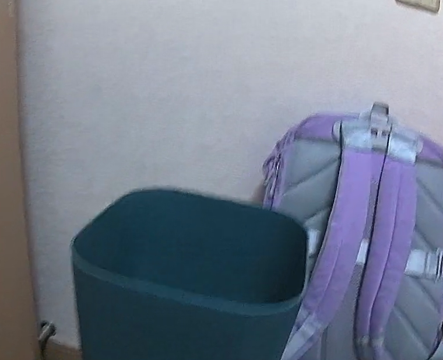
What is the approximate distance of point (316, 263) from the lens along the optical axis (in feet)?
2.015

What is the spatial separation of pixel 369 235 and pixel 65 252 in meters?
0.656

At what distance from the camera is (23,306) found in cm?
84.0

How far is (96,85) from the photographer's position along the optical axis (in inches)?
31.40

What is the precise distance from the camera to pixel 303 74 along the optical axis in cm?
73.7

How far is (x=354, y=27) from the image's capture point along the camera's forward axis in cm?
69.5

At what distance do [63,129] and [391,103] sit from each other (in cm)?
62.6

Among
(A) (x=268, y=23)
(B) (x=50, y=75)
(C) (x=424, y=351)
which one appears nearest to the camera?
(C) (x=424, y=351)

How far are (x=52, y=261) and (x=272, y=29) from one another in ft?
2.301

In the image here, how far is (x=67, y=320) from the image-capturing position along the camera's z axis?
998 millimetres

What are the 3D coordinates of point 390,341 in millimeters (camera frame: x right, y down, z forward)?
(268, 230, 599)

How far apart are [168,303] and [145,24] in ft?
1.894

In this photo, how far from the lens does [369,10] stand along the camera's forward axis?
0.680 metres

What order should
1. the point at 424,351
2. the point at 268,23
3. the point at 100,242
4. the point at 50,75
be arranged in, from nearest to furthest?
the point at 100,242 → the point at 424,351 → the point at 268,23 → the point at 50,75

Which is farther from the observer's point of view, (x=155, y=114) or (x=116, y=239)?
(x=155, y=114)

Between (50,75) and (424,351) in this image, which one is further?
(50,75)

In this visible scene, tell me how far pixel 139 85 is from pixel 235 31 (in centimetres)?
20.3

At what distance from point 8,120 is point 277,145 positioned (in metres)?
0.470

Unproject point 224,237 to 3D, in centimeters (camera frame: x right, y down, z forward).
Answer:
(0.4, 7.0, 53.7)

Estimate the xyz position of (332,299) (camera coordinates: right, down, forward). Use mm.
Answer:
(169, 168, 614)

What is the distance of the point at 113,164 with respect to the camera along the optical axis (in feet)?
2.776

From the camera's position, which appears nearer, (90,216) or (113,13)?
(113,13)

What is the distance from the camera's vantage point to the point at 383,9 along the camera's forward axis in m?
0.675
